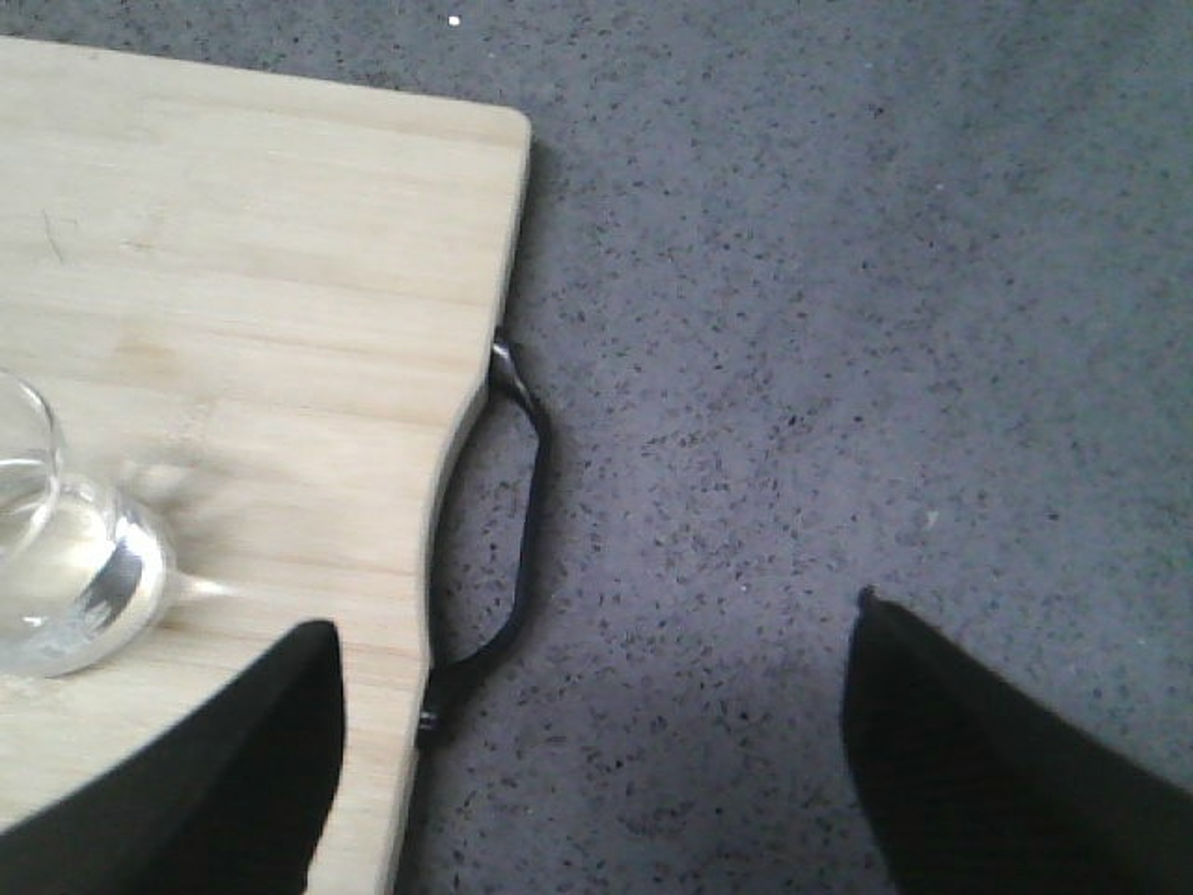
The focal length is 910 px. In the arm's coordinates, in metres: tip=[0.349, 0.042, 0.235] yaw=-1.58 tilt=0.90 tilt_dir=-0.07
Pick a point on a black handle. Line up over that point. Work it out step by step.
Black handle: pixel (453, 681)
Where the gripper would land: (575, 816)
Offset right in the picture ≈ -0.028 m
Offset up in the picture ≈ 0.028 m
Picture right, in the arm's axes = (cos(yaw), sin(yaw)) = (cos(-1.58), sin(-1.58)) = (-0.009, -1.000)
Picture up, in the arm's axes = (-sin(yaw), cos(yaw)) = (1.000, -0.009)
Move = offset right · picture right + offset up · picture up = -0.028 · (-0.009, -1.000) + 0.028 · (1.000, -0.009) = (0.028, 0.028) m
Goal = tip + move = (0.349, 0.042) + (0.028, 0.028) = (0.377, 0.070) m
Length of the move = √(0.028² + 0.028²) = 0.040 m
Lined up already (within 0.02 m)? 0.040 ≥ 0.02, so no
